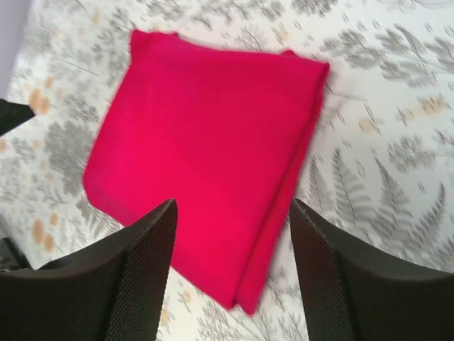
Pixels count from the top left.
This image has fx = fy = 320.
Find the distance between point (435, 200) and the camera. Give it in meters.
Approximately 0.199 m.
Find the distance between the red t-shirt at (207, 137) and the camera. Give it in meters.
Approximately 0.292 m.
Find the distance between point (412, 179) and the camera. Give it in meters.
Approximately 0.207 m.
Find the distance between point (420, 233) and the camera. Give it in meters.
Approximately 0.203 m.
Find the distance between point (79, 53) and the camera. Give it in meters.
Approximately 0.467 m.
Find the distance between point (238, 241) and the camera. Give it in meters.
Approximately 0.256 m.
